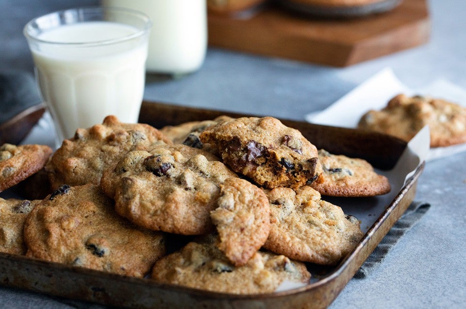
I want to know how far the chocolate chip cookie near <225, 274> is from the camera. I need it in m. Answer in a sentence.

The camera sees the chocolate chip cookie near <225, 274> at a depth of 0.394 m.

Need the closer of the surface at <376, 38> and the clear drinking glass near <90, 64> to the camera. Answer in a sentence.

In this photo, of the surface at <376, 38> and the clear drinking glass near <90, 64>, the one closer to the camera is the clear drinking glass near <90, 64>.

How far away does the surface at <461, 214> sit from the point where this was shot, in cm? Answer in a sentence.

From the viewpoint of this photo, the surface at <461, 214> is 50.6 cm away.

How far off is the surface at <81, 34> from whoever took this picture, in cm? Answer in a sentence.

The distance between the lens and the surface at <81, 34> is 56.8 cm.

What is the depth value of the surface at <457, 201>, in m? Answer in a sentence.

The estimated depth of the surface at <457, 201> from the camera is 0.522 m.

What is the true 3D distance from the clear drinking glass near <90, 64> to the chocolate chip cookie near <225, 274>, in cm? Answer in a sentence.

The vector from the clear drinking glass near <90, 64> to the chocolate chip cookie near <225, 274> has a length of 20.1 cm.

